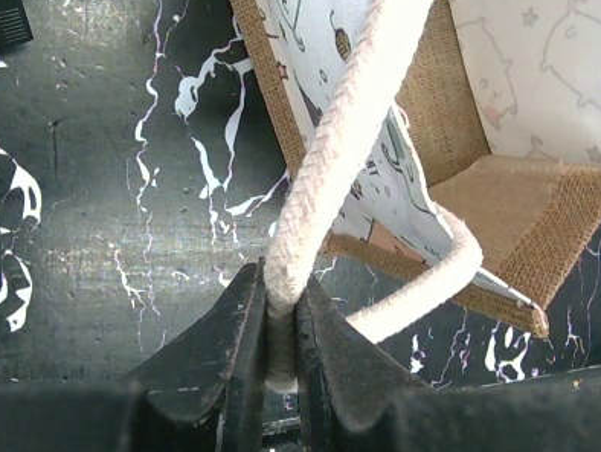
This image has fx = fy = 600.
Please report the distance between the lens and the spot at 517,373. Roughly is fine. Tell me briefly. 0.43 metres or so.
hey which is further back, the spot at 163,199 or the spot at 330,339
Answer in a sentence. It's the spot at 163,199.
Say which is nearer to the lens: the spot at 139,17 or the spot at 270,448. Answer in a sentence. The spot at 139,17 is closest.
